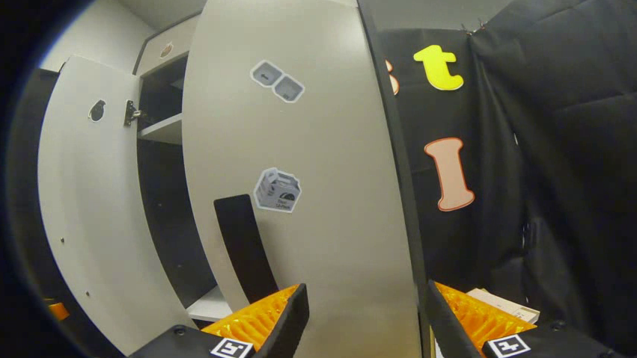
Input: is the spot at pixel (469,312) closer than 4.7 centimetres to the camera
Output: No.
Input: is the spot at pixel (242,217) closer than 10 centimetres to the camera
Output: No.
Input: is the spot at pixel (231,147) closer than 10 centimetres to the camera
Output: No.
